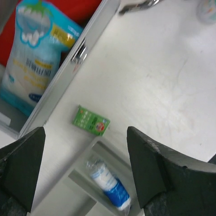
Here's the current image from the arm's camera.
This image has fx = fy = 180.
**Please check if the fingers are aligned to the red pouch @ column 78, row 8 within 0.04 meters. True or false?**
True.

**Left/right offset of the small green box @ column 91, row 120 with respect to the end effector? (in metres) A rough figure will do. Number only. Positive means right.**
+0.01

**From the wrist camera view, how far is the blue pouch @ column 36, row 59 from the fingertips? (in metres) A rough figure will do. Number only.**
0.14

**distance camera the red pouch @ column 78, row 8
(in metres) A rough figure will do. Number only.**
0.25

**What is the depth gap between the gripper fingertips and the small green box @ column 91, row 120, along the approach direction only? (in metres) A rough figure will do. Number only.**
0.09

